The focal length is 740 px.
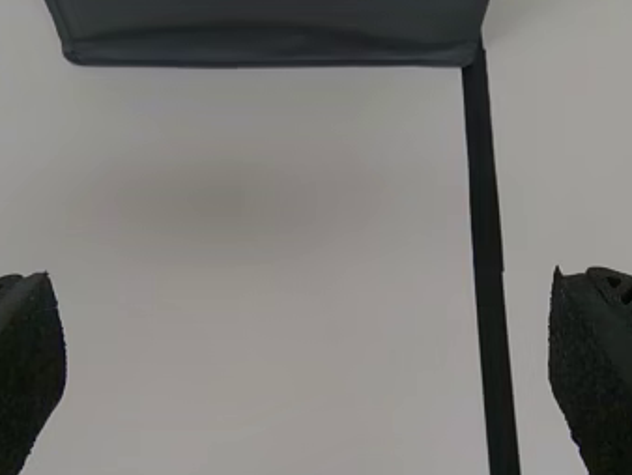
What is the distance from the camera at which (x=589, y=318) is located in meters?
0.097

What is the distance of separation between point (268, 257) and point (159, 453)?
0.134 meters

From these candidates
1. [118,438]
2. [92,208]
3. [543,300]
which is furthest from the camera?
[92,208]

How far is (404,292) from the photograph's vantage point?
457mm

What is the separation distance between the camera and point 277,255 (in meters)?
0.469

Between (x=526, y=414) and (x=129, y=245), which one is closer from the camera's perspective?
(x=526, y=414)

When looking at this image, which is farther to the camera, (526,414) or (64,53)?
(64,53)

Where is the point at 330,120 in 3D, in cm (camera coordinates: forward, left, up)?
(51.3, -1.0, 8.1)

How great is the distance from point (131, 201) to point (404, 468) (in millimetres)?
242

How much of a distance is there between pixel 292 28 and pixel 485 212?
0.180 m

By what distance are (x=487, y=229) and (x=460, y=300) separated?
54 millimetres

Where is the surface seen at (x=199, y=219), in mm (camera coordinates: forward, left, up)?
(481, 75, 11)

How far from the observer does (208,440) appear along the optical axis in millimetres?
420

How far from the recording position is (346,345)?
0.443 m

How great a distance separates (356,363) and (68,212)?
21.1 cm

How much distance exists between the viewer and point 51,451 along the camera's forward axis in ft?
1.372

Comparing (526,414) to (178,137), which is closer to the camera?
(526,414)

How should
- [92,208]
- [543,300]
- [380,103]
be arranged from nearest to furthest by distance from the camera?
[543,300], [92,208], [380,103]

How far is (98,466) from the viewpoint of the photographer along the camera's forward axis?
414 millimetres

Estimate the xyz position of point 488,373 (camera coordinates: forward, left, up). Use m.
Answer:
(0.435, -0.104, -0.081)

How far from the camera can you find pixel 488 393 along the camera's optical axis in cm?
43.0

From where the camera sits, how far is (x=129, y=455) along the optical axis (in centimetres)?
41.7

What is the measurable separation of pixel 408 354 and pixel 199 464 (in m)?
0.136
